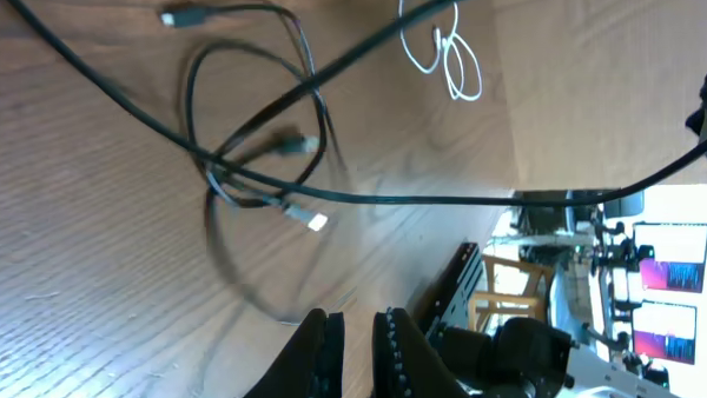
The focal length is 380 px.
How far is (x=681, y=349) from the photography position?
97.16 inches

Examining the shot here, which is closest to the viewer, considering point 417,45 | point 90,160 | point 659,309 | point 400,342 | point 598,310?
point 400,342

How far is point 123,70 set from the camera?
0.218 m

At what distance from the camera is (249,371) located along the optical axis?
11.39 inches

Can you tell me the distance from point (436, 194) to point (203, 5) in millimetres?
385

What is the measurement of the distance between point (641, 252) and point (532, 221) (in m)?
1.017

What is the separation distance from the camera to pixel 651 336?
2537 mm

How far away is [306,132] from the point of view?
0.338m

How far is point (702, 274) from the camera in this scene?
2229 millimetres

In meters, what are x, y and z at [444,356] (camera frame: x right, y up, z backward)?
(0.110, -0.189, -0.457)

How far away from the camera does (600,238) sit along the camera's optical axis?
2303mm

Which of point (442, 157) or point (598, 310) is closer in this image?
point (442, 157)

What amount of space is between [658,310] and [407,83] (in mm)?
2884

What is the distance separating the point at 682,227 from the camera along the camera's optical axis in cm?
219.0

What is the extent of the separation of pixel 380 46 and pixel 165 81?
263 mm

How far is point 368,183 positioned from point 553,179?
25.27 inches

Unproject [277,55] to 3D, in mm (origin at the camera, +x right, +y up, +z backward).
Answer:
(-62, 116, -310)

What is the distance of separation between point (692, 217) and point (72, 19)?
113.55 inches

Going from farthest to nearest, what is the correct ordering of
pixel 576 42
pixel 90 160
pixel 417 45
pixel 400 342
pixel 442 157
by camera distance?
pixel 576 42 > pixel 442 157 > pixel 417 45 > pixel 90 160 > pixel 400 342

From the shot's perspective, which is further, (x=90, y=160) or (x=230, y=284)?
(x=230, y=284)

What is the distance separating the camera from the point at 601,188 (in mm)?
829

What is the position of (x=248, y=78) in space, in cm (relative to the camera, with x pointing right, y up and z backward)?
(-7.9, 9.1, -28.7)

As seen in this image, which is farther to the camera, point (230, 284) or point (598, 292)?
point (598, 292)
